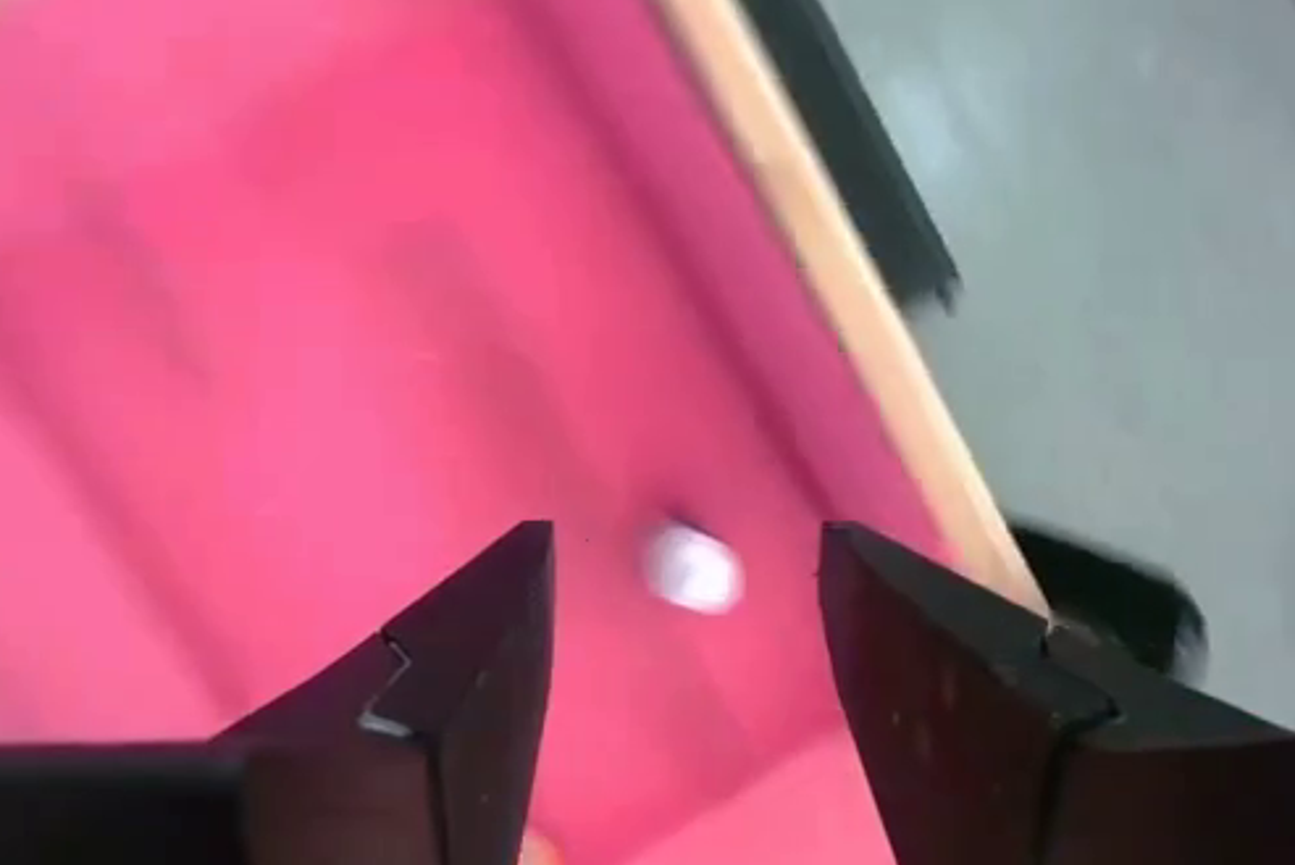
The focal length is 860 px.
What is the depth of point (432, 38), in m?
0.224
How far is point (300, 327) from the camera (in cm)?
22.5
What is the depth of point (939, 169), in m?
1.143
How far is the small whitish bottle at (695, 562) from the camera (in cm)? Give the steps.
True size ≈ 1.8 cm
Opposite edges: (682, 605), (705, 535)
Apparent size = √((705 - 682)² + (605 - 535)²) = 74 px
Depth = focal length · true size / apparent size = 860 · 1.8 / 74 = 20.9 cm
